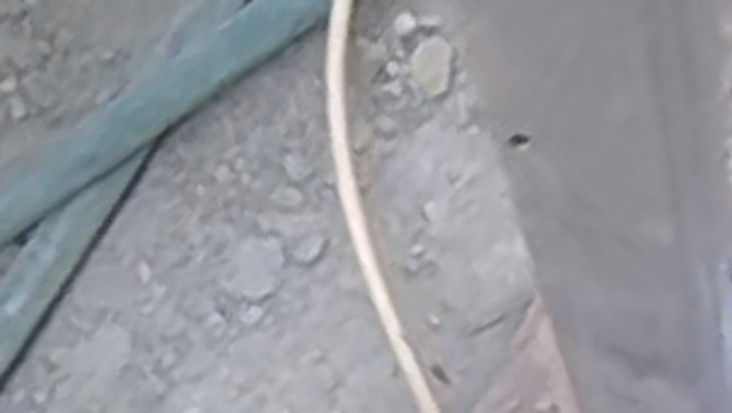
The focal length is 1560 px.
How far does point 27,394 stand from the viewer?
56.4 centimetres

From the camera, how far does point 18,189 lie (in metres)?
0.546

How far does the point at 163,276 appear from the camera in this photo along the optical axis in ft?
1.877

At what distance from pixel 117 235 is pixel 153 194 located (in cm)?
2.0

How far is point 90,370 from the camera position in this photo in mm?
567

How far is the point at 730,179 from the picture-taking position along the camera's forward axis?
0.485 metres

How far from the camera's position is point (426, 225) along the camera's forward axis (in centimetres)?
56.8

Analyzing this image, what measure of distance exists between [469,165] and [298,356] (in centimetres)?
9.4

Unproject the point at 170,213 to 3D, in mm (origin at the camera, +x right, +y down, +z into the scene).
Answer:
(-71, 3, 574)

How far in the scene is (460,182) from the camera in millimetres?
572

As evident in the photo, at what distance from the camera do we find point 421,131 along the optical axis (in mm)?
582

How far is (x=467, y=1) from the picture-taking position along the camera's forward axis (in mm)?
596

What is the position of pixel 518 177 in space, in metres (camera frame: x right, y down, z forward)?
(0.056, -0.011, 0.569)

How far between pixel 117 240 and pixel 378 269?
0.095 metres

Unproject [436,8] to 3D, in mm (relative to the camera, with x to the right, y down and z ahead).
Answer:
(27, -76, 595)
